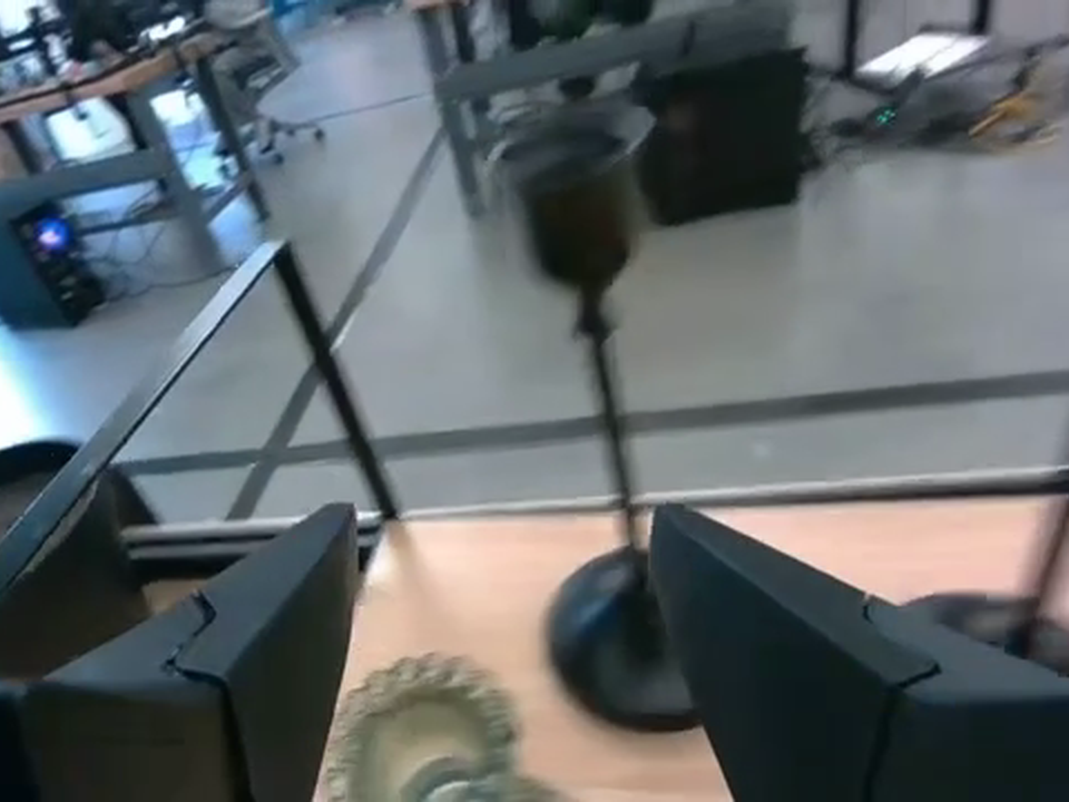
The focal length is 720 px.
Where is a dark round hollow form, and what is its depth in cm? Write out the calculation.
Location: (609, 647)
Edges: (584, 566), (638, 729)
Apparent size = √((638 - 584)² + (729 - 566)²) = 172 px
True size ≈ 5.4 cm
Distance = focal length · true size / apparent size = 720 · 5.4 / 172 = 22.6 cm
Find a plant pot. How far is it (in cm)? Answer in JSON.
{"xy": [70, 604], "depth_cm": 30.6}
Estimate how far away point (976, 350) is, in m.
1.589
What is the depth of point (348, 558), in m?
0.099
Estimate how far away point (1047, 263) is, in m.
1.769
